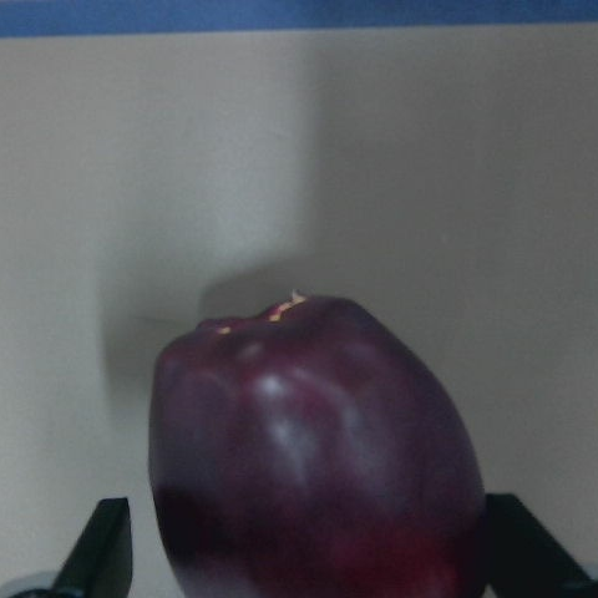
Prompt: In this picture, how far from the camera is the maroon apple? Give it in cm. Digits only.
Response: 12.6

